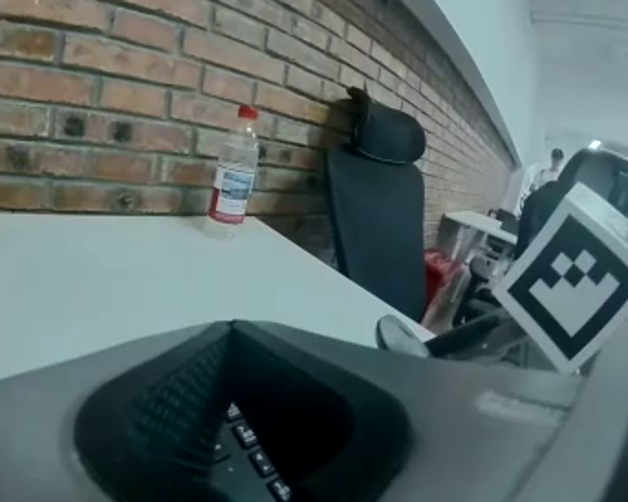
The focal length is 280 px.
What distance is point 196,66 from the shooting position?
0.38m

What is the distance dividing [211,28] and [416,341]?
1.759 ft

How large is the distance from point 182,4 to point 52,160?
343 mm

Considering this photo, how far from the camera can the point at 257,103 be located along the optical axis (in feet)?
1.63

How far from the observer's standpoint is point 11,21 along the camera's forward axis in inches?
5.39

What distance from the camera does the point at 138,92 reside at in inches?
12.82

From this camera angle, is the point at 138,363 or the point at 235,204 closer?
the point at 138,363

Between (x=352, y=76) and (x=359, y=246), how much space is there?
0.45 meters

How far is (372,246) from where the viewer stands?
25.27 inches

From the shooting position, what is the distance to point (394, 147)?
68.8 centimetres

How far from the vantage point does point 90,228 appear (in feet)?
1.06

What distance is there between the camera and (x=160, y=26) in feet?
0.98

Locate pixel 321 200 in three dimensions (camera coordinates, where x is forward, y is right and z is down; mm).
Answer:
(776, 23, -138)

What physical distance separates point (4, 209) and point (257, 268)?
1.353 feet

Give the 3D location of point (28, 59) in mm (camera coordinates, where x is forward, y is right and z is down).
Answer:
(182, -376, -255)

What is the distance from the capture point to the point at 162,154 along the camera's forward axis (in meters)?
0.40

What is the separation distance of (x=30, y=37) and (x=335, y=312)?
0.57 m

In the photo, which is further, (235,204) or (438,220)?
(438,220)

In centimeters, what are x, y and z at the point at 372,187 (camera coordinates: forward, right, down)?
(64.3, 13.7, -14.0)

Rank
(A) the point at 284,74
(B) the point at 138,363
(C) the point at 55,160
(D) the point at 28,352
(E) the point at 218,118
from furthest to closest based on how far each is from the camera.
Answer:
(A) the point at 284,74
(E) the point at 218,118
(C) the point at 55,160
(D) the point at 28,352
(B) the point at 138,363

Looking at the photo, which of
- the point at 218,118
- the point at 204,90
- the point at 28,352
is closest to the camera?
the point at 28,352

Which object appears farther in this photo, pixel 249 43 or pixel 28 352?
pixel 249 43

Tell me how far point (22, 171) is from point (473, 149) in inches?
85.77
